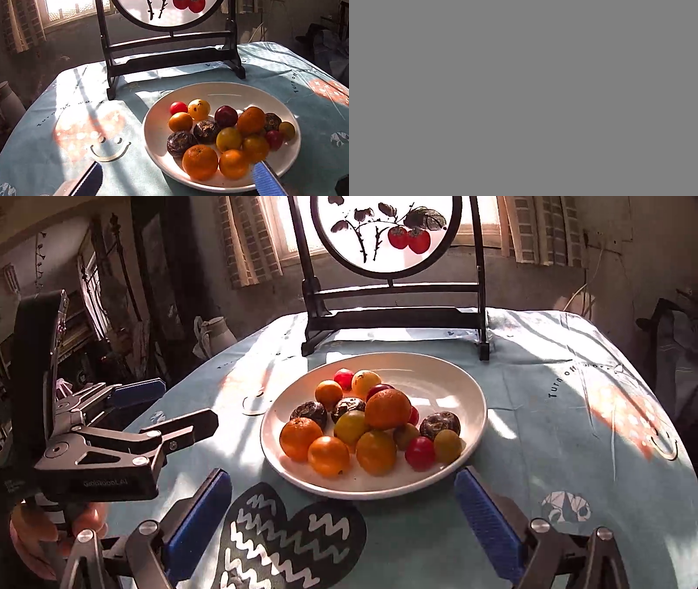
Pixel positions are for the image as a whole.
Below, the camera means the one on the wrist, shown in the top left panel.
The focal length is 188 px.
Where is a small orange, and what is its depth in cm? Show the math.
Location: (179, 120)
Edge pixels: (168, 122), (192, 121)
Size in the image = sqrt((192 - 168)**2 + (122 - 121)**2) = 24 px
Physical size ~ 4.0 cm
Distance from the camera = focal length * physical size / size in the image = 188 * 4.0 / 24 = 31.3 cm
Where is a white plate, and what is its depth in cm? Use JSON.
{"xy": [293, 155], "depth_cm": 21.7}
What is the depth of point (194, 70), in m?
0.529
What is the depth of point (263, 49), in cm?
62.3
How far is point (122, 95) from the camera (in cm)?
43.5
